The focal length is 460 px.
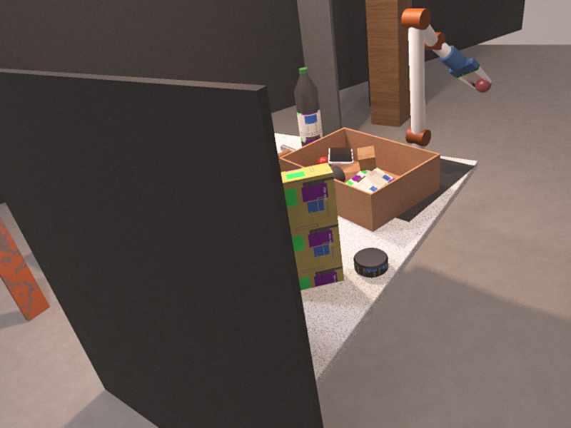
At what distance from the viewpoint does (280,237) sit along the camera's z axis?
683mm

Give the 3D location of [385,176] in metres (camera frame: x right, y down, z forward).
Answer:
(0.317, -0.119, 1.460)

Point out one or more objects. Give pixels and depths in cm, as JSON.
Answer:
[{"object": "phone", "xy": [340, 156], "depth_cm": 149.1}, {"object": "bottle", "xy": [307, 108], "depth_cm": 171.1}, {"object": "ball", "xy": [482, 85], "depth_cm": 168.6}, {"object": "can", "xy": [370, 262], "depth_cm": 111.9}]

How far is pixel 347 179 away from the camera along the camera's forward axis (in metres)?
1.56

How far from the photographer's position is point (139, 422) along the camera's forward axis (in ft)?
5.43

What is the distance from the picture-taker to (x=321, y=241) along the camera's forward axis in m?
1.06

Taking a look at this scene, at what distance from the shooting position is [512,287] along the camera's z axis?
6.422 ft

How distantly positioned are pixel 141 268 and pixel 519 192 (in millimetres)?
2242

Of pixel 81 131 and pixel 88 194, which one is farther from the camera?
pixel 88 194

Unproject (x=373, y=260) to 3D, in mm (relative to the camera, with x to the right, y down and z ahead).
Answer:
(215, 114, 1124)

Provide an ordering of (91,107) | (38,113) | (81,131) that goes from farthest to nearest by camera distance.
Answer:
(38,113), (81,131), (91,107)

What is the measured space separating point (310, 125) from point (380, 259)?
0.78m

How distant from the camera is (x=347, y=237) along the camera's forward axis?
1.28 metres

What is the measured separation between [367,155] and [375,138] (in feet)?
0.54

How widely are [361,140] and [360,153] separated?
19.6 centimetres

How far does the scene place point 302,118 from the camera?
173.7 centimetres

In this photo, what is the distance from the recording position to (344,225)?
4.392 ft

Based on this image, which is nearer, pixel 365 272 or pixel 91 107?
pixel 91 107
